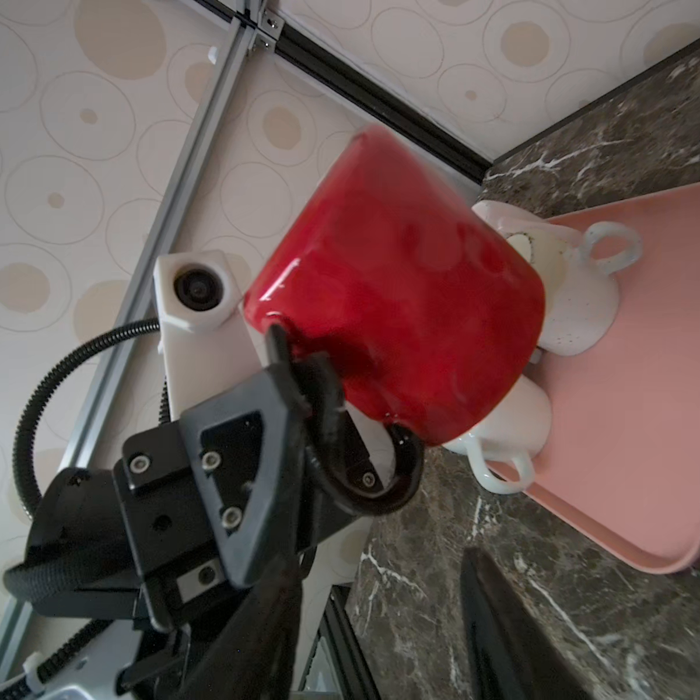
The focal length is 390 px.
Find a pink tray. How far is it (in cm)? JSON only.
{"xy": [652, 399], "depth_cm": 29.4}
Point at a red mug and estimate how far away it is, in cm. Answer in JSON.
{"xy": [391, 283], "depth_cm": 11.5}
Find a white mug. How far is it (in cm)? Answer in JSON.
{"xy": [508, 436], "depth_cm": 34.9}
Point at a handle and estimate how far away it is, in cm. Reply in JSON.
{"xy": [601, 229], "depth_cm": 31.9}
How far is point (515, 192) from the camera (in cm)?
55.6
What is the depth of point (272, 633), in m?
0.072
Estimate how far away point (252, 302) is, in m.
0.123
